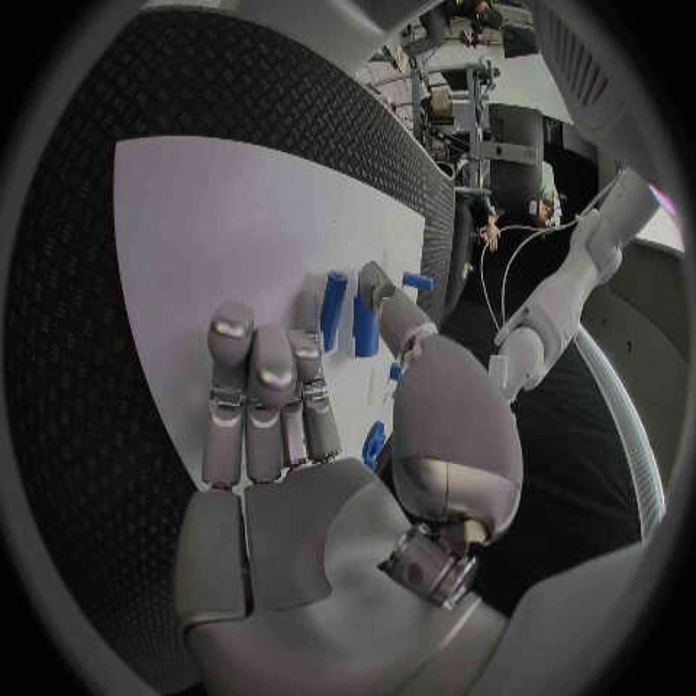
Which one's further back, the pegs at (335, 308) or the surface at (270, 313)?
The pegs at (335, 308), it's more distant.
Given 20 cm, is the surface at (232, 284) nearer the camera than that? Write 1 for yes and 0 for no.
1
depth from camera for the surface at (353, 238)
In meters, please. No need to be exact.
It's 0.17 m away.
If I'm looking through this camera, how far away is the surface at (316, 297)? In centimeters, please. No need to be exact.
Roughly 15 cm.
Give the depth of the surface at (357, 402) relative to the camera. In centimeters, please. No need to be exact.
Approximately 25 cm.
